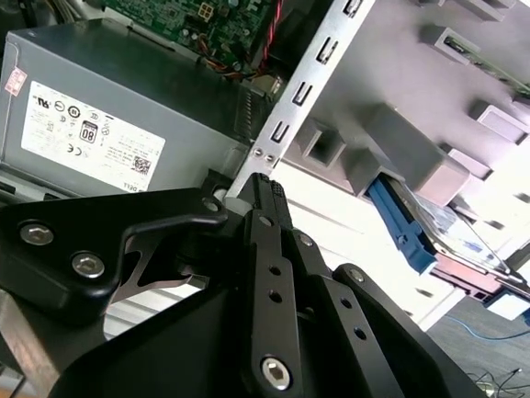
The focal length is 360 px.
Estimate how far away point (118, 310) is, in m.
0.508
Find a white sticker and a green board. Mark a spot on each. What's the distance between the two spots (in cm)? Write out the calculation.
White sticker: pixel (69, 132), depth ≈ 20.8 cm
Green board: pixel (232, 29), depth ≈ 30.1 cm
Gap across the image ≈ 14.3 cm
Depth gap = 30.1 - 20.8 = 9.3 cm
Straight-line distance = √(gap across the image² + depth gap²) = √(14.3² + 9.3²) = 17.1 cm
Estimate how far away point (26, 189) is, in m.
0.219
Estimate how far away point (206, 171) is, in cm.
21.7
